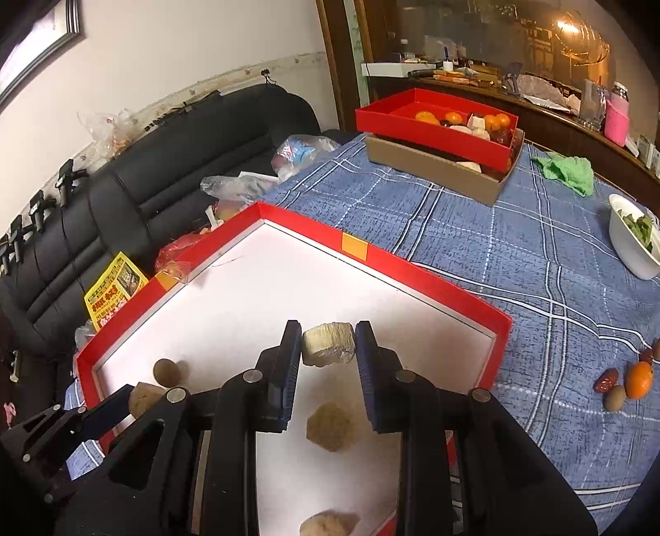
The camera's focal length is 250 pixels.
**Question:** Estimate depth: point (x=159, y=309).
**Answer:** Its depth is about 0.207 m.

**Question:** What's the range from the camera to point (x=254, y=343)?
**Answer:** The depth is 0.177 m.

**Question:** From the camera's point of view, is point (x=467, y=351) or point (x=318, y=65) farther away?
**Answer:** Point (x=318, y=65), by depth.

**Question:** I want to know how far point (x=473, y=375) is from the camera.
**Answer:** It's 0.138 m away.

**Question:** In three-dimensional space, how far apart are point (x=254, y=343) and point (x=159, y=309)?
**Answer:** The distance is about 0.115 m.

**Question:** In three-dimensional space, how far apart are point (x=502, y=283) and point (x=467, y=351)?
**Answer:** About 0.080 m apart.

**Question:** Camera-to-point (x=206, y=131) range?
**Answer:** 0.832 m, roughly.

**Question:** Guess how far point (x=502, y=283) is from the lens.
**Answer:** Approximately 0.184 m.

